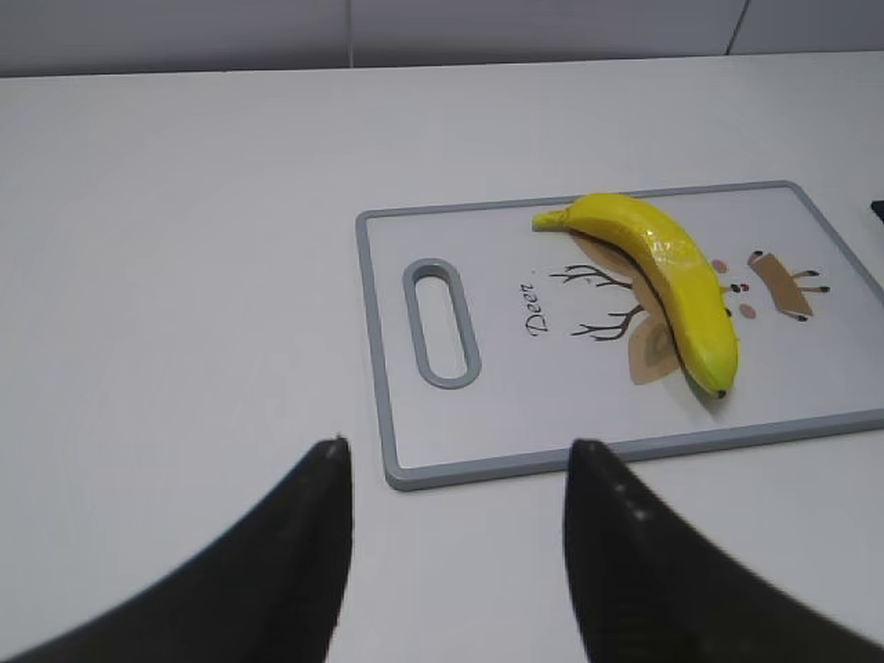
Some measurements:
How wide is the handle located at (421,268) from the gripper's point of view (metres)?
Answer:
0.039
